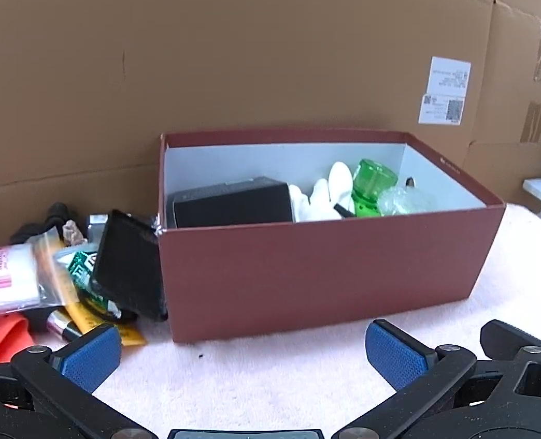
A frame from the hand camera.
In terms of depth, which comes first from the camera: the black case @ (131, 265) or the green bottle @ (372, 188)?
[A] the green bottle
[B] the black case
[B] the black case
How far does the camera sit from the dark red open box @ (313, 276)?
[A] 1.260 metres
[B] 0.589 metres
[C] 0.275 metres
[C] 0.275 metres
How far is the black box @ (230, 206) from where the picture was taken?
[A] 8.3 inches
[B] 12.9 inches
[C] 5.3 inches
[B] 12.9 inches
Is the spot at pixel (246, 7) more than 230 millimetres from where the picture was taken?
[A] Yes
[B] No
[A] Yes
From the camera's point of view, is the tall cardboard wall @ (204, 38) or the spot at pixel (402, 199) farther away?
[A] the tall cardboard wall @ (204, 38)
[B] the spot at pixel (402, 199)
[B] the spot at pixel (402, 199)
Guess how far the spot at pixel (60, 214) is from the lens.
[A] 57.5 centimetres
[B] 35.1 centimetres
[B] 35.1 centimetres
